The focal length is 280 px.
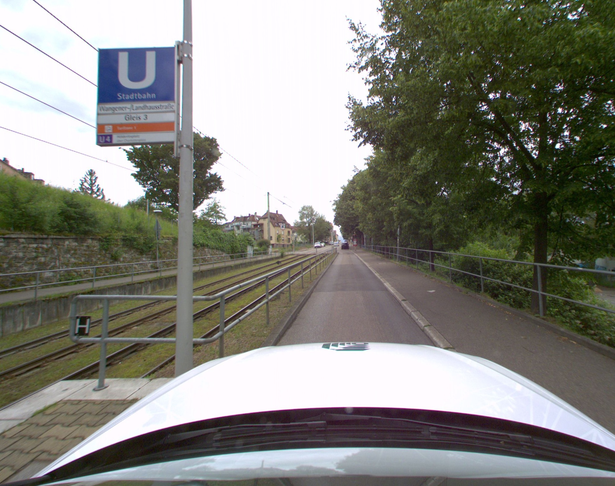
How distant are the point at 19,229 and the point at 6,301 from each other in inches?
156

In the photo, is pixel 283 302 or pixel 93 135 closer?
pixel 93 135

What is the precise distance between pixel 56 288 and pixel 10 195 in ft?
12.9

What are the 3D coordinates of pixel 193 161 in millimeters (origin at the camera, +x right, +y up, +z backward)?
(-1016, 738, -2750)

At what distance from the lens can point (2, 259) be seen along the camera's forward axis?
12066 millimetres

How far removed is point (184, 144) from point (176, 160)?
16 cm

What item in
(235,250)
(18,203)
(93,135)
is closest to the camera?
(93,135)

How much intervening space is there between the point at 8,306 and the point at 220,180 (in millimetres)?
27878

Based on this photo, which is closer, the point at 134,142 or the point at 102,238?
the point at 134,142

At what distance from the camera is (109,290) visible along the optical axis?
12.8m

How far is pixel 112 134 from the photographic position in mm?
2832

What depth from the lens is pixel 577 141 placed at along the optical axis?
3897 mm

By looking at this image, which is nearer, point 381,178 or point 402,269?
point 402,269

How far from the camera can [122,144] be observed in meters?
2.80

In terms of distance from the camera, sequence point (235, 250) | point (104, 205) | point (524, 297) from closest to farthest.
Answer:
point (524, 297), point (104, 205), point (235, 250)

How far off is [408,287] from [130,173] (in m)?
31.8

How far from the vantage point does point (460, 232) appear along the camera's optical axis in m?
11.9

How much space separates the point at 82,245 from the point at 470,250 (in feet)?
64.0

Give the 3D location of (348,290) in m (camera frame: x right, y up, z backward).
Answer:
(1.37, -1.46, -8.86)

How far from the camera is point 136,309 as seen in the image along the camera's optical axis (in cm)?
1214

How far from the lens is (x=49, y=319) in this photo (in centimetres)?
1050

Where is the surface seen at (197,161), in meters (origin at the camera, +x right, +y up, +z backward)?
(-1.00, 0.75, -2.78)

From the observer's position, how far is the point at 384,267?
48.2 feet
